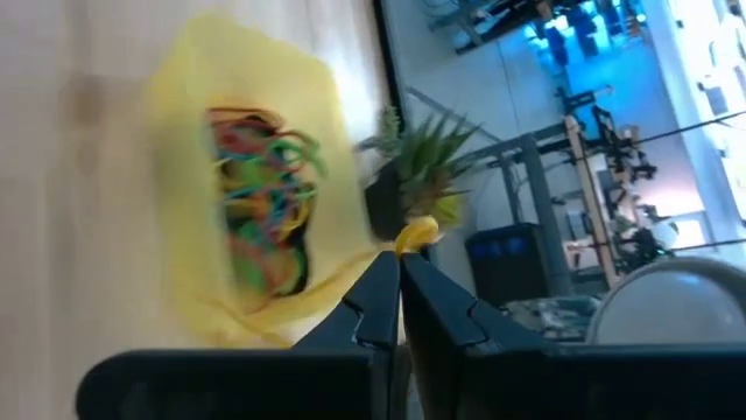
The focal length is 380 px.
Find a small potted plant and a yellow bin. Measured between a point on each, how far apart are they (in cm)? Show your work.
Small potted plant: pixel (410, 193), depth ≈ 35.7 cm
Yellow bin: pixel (229, 68), depth ≈ 26.9 cm
Offset in the image plane ≈ 16.3 cm
Depth offset = 35.7 − 26.9 = 8.8 cm
Total distance = √(offset in the image plane² + depth offset²) = √(16.3² + 8.8²) = 18.5 cm
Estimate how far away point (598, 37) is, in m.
3.519
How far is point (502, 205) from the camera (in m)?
3.122
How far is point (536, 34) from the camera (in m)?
3.765
